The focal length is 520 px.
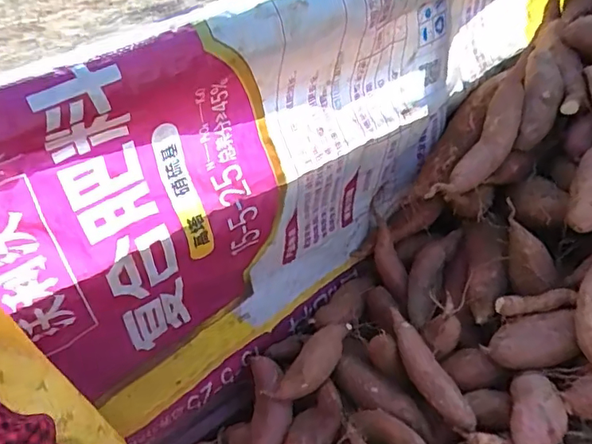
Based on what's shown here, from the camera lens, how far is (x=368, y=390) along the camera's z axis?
1.964 ft

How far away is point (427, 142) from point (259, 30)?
0.322 meters

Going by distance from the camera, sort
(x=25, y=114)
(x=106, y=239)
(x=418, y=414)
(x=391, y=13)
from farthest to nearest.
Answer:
(x=418, y=414) > (x=391, y=13) > (x=106, y=239) > (x=25, y=114)

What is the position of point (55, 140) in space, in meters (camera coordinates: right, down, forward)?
(-0.167, -0.057, 0.344)

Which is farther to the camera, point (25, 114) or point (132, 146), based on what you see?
point (132, 146)

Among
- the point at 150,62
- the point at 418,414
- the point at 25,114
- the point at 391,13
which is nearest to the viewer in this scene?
the point at 25,114

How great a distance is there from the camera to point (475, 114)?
640mm

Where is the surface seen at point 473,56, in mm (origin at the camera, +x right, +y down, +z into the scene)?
(219, -207, 666)

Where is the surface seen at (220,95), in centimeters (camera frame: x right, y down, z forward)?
(-6.3, -10.4, 42.1)

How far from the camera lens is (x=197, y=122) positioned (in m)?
0.425

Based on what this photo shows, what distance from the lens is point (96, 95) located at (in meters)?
0.341

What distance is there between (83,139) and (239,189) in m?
0.157

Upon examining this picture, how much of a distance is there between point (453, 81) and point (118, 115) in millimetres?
434

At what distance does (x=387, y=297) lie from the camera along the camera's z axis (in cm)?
65.8

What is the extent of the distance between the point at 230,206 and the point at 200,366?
197 mm

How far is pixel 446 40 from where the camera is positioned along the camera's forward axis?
0.600m

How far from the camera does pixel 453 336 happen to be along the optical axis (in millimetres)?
595

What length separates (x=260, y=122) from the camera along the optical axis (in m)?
0.473

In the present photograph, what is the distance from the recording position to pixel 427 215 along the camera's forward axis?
2.215 ft

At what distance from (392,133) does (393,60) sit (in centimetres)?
7.9

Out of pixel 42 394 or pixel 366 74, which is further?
pixel 366 74

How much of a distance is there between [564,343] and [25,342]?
502 millimetres
